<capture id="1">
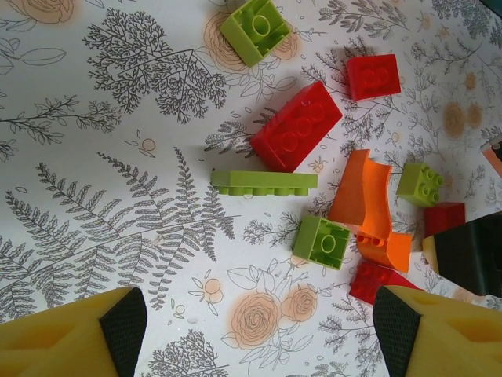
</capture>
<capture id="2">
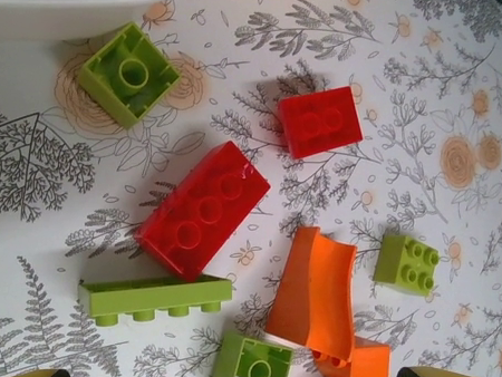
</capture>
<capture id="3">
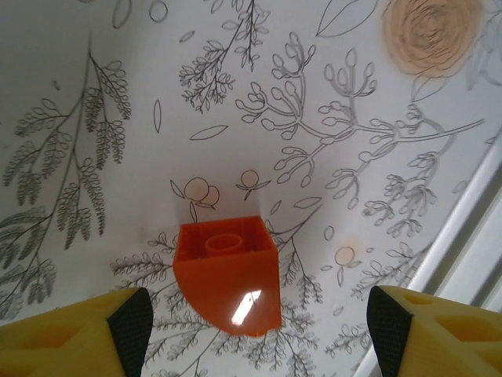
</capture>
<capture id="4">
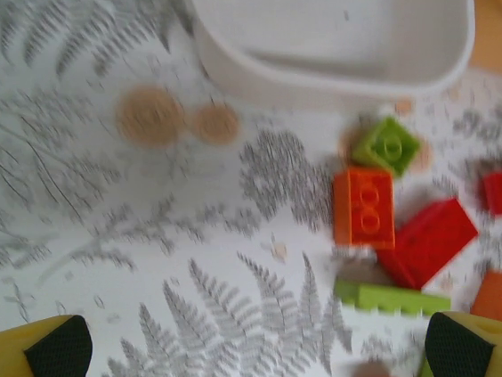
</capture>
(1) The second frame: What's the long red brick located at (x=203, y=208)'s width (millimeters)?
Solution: Roughly 34 mm.
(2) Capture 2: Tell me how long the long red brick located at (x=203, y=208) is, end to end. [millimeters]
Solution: That's around 65 mm.
